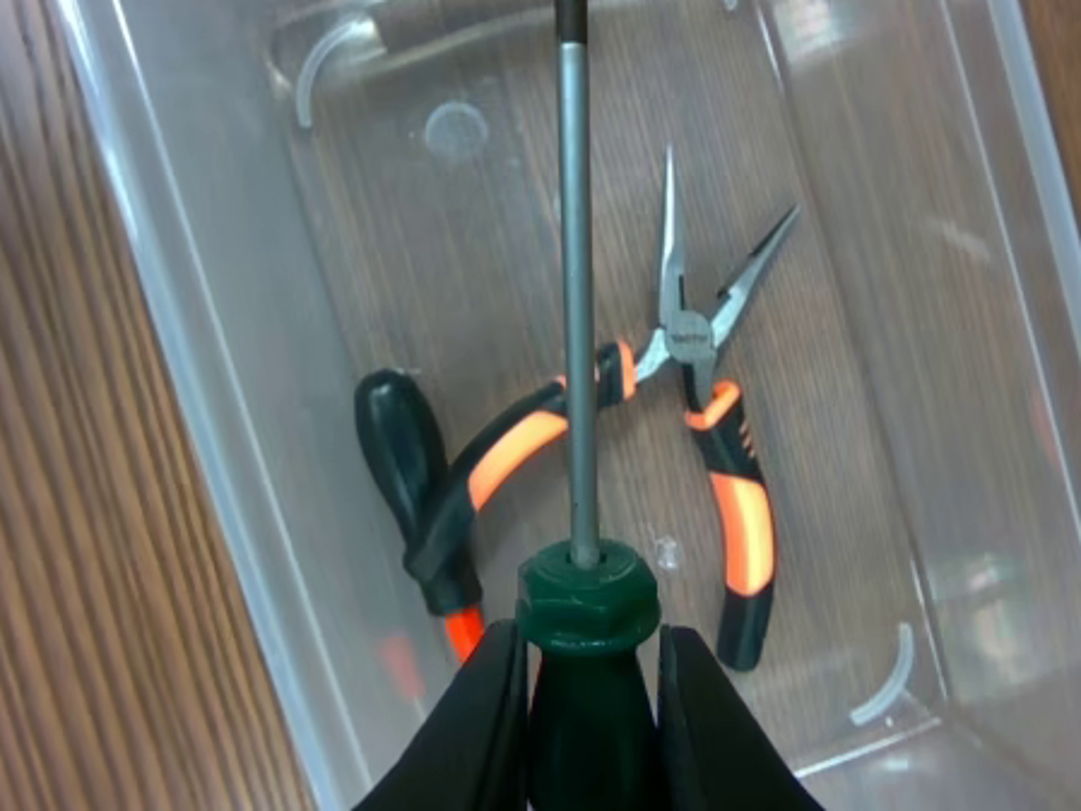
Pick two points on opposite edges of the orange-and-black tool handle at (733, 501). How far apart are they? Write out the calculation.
Real size: about 9.1 cm
Endpoints: (718, 384), (755, 663)
Size in the image = sqrt((755 - 718)^2 + (663 - 384)^2) = 281 px
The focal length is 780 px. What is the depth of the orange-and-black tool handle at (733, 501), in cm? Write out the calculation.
Distance from the camera = focal length * real size / size in the image = 780 * 9.1 / 281 = 25.3 cm
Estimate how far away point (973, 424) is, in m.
0.270
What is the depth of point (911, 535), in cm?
26.9
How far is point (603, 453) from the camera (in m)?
0.258
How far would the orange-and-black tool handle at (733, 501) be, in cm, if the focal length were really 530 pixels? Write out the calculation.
Distance from the camera = focal length * real size / size in the image = 530 * 9.1 / 281 = 17.2 cm
